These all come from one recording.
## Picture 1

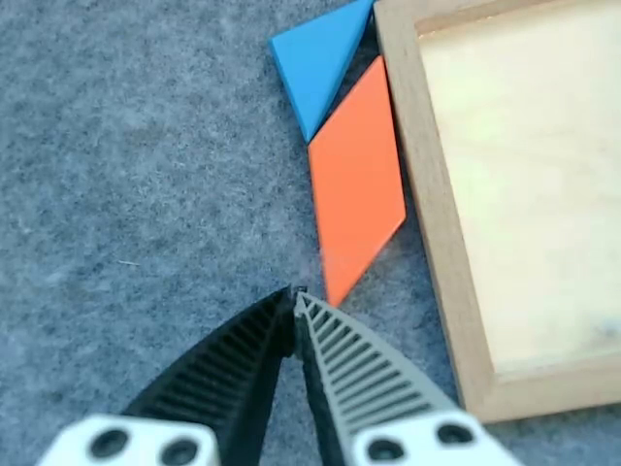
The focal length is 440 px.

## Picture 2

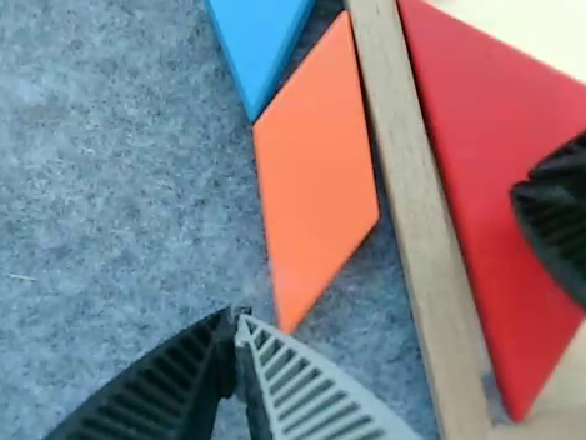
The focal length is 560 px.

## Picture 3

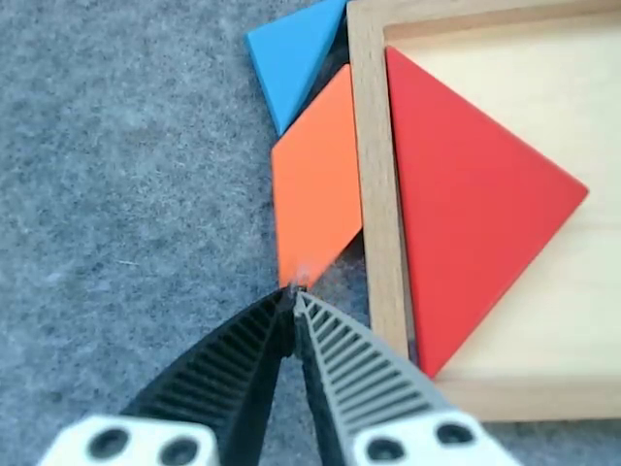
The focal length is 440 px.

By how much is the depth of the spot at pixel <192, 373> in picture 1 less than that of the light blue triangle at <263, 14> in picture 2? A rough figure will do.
4cm

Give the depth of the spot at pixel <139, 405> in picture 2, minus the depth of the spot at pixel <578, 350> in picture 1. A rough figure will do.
-3cm

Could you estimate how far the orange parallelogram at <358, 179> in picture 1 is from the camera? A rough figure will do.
Roughly 12cm

